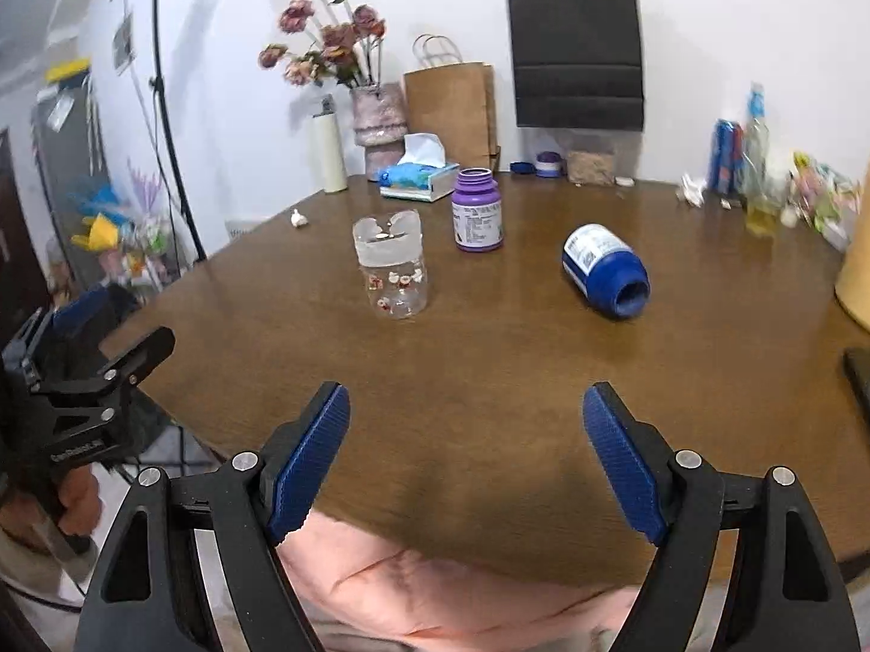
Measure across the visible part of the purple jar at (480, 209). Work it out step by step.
Real size ≈ 5.9 cm
Endpoints: (453, 211), (501, 208)
Size in the image = √((501 − 453)² + (211 − 208)²) = 48 px
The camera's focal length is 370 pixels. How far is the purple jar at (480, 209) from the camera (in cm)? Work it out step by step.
Depth = focal length × real size ÷ size in the image = 370 × 5.9 ÷ 48 = 45.5 cm
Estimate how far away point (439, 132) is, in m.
0.78
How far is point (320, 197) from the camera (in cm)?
78.6
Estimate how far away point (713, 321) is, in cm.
30.6
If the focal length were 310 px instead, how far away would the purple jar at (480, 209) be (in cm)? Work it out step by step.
Depth = focal length × real size ÷ size in the image = 310 × 5.9 ÷ 48 = 38.1 cm
